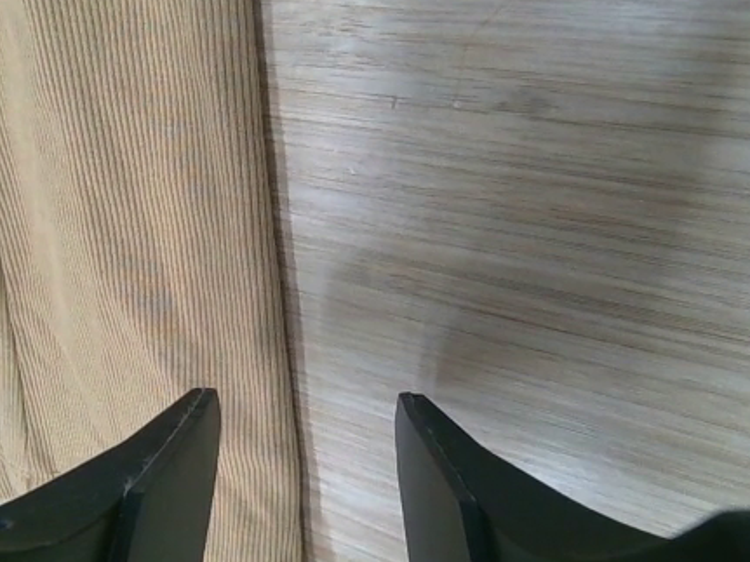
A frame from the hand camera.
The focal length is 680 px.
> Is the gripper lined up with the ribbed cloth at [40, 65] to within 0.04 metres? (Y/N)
N
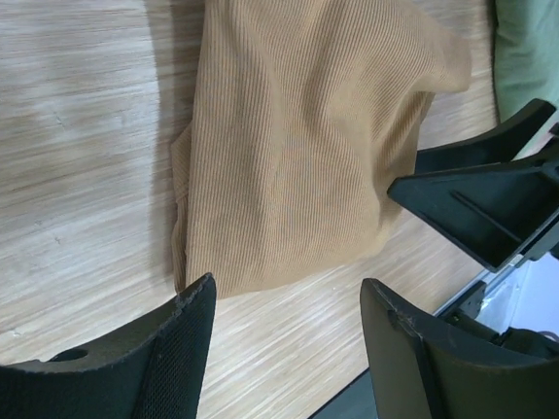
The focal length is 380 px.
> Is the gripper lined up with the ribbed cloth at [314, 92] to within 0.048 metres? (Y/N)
Y
